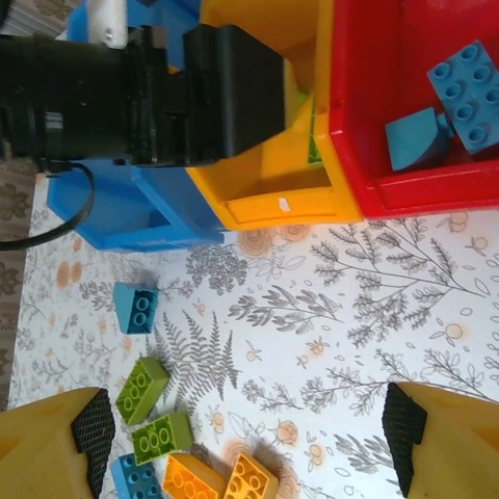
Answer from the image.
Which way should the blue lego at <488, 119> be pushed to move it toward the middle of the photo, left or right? left
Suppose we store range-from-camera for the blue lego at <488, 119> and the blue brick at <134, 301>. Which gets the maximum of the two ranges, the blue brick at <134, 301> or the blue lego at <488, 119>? the blue brick
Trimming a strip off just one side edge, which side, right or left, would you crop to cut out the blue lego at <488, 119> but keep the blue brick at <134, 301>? right
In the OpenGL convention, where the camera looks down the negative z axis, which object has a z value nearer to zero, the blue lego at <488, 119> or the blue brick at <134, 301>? the blue lego
